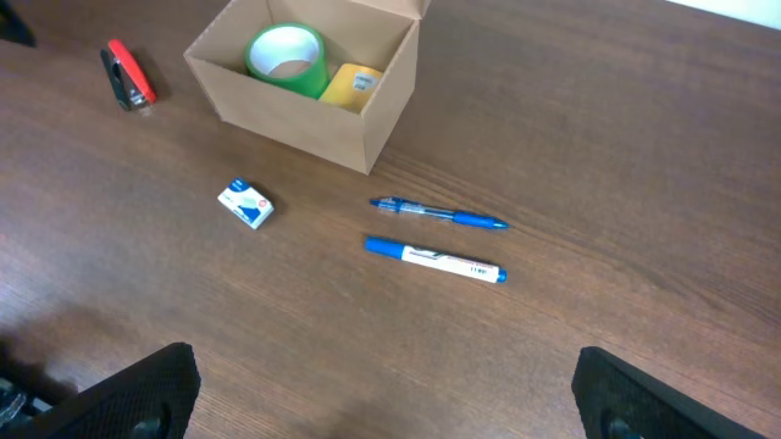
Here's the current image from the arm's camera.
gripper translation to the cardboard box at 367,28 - 2.4 centimetres to the left; 8.1 centimetres up; 40.4 centimetres forward
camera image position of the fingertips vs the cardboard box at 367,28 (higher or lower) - lower
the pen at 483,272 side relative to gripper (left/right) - right
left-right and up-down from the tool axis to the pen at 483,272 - 9.1 centimetres to the right; 13.3 centimetres down
